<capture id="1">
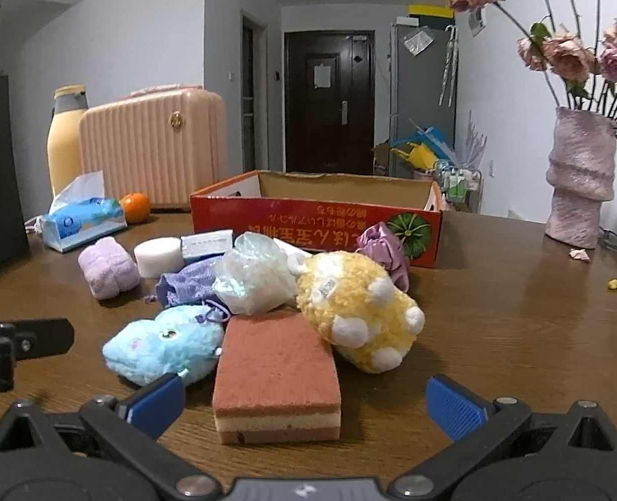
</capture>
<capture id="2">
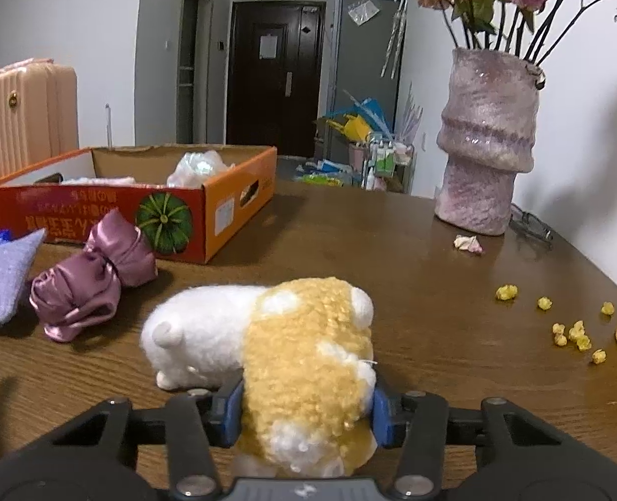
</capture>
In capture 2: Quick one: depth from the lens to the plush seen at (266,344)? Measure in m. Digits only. 0.131
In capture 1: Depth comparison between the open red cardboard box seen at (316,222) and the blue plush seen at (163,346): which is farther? open red cardboard box
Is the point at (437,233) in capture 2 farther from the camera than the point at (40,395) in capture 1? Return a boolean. True
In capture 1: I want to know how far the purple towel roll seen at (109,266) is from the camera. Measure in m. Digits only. 0.338
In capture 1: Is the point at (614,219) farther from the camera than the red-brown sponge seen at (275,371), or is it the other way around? point at (614,219)
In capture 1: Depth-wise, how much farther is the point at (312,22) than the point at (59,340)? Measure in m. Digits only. 4.072
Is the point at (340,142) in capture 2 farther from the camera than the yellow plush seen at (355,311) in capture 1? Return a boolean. True
